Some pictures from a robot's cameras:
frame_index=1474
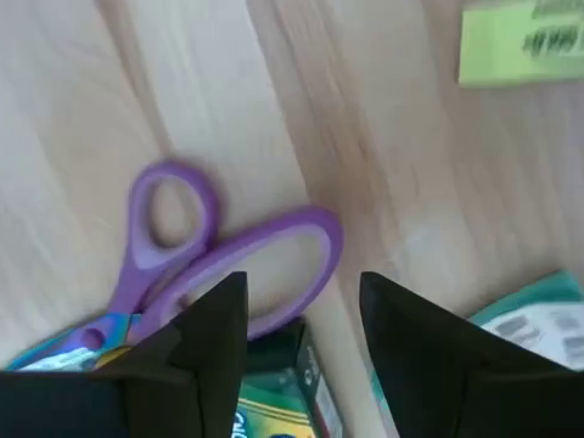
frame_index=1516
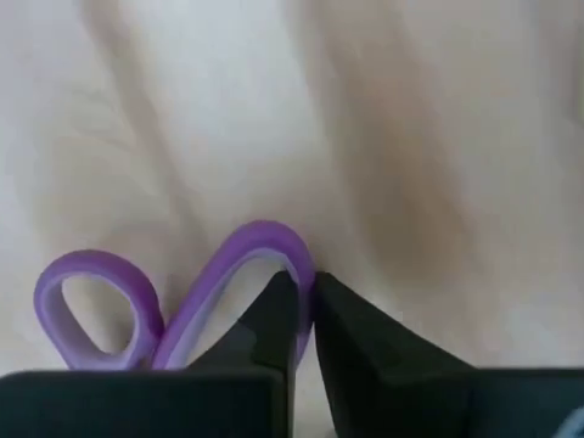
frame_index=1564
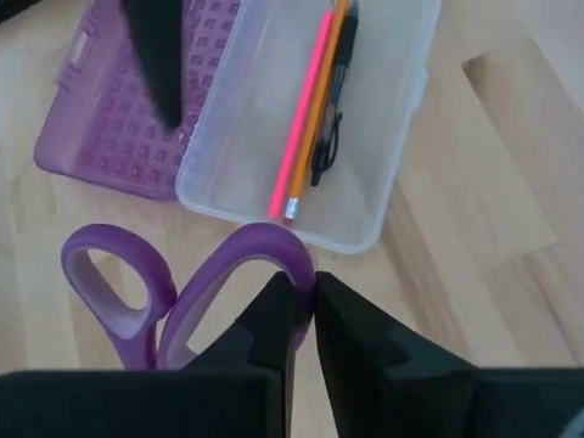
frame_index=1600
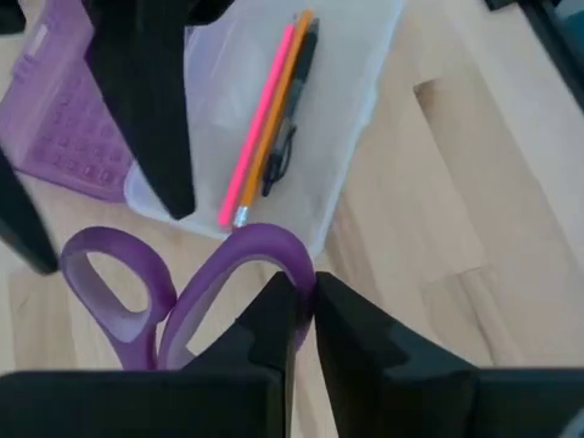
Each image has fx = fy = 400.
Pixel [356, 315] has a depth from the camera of 3 inches.
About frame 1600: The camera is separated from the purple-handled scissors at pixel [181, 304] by 4 inches.
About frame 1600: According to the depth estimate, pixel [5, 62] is 13 inches from the camera.
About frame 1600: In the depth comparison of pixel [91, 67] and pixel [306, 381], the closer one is pixel [91, 67].
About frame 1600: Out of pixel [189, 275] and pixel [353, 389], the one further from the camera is pixel [189, 275].
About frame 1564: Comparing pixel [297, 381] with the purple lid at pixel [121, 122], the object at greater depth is the purple lid at pixel [121, 122].
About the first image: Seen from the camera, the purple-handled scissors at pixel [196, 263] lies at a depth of 6 inches.
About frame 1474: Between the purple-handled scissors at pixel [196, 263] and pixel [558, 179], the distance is 5 inches.
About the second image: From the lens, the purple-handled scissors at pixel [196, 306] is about 4 inches away.
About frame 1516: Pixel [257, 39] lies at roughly 4 inches from the camera.
